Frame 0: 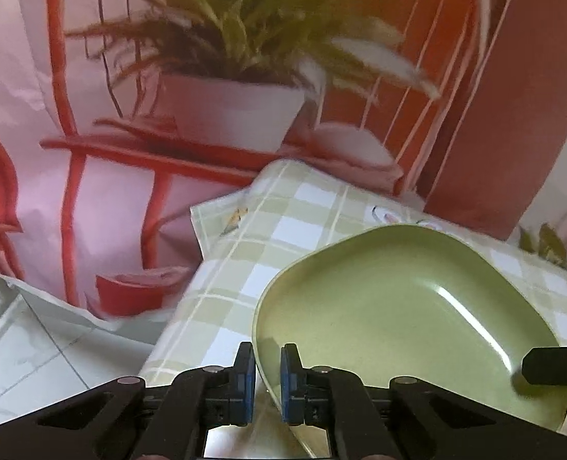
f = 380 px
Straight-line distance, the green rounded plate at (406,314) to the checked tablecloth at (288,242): 5.0 in.
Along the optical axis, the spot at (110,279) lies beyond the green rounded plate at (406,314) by 11.4 in.
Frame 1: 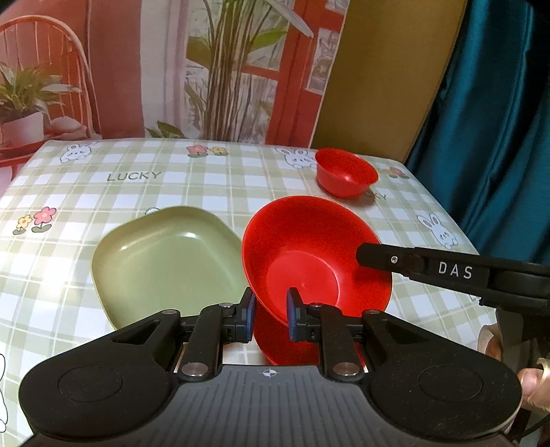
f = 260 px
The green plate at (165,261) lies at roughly 9.5 in from the camera.
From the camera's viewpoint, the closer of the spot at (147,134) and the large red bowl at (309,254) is the large red bowl at (309,254).
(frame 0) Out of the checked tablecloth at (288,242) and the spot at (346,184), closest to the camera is the checked tablecloth at (288,242).
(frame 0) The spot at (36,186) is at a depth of 17.7 in.
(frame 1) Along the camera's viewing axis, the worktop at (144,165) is 15.2 in out.
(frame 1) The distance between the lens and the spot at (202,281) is 9.4 in.
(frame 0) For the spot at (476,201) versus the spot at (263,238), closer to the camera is the spot at (263,238).
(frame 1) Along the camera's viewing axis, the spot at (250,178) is 16.3 in out.
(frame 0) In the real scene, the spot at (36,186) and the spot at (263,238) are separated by 14.5 in, point to point.
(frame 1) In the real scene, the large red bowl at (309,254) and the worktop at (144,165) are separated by 12.9 in, point to point.
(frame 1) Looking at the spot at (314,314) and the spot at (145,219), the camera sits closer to the spot at (314,314).
